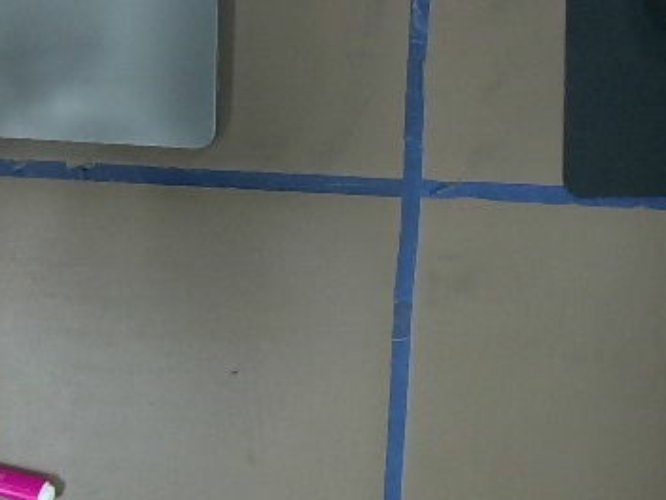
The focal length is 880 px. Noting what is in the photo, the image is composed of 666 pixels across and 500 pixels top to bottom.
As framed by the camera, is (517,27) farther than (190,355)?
No

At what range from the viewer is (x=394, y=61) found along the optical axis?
0.466 m

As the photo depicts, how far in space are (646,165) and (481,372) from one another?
0.142 meters

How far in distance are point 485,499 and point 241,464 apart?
0.141 meters

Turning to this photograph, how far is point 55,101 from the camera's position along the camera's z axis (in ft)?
1.555

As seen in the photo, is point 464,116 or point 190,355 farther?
point 190,355

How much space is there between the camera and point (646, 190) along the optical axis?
46.5 cm

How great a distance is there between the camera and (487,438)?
493 millimetres

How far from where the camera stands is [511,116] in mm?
466

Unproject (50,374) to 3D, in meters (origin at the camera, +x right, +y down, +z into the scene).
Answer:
(-0.162, 0.071, 0.507)

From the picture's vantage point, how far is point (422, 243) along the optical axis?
479 mm

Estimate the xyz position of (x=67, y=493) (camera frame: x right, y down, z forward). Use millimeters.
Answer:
(-156, 143, 517)

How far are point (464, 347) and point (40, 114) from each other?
0.262 meters

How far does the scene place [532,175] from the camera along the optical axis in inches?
18.48

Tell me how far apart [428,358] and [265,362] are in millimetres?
92

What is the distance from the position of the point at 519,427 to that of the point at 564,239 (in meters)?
0.108

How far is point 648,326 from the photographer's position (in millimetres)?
477

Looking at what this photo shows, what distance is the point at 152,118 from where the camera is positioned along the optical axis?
473 mm

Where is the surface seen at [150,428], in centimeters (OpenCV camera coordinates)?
(-10.5, 10.3, 50.7)

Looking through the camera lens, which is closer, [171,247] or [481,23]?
[481,23]

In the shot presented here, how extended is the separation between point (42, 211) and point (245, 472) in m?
0.187
